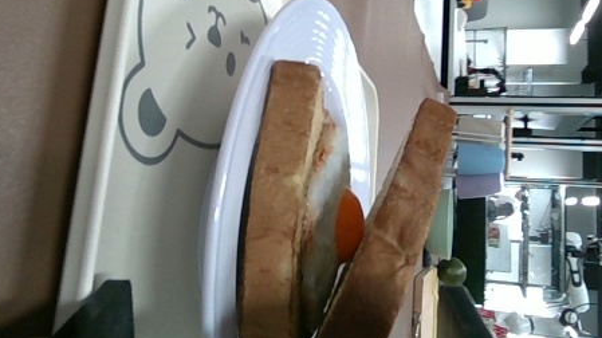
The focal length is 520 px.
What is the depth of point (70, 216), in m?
0.149
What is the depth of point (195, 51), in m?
0.209
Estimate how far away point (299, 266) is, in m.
0.184
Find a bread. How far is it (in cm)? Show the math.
Position in the image: (364, 309)
Opposite edges: (352, 261), (407, 286)
Size in the image = √((407 - 352)² + (286 - 261)²) = 60 px
True size ≈ 2.0 cm
Depth = focal length · true size / size in the image = 520 · 2.0 / 60 = 17.3 cm
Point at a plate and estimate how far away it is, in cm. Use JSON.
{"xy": [307, 31], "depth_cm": 23.5}
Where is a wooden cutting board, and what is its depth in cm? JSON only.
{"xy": [424, 322], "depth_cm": 96.8}
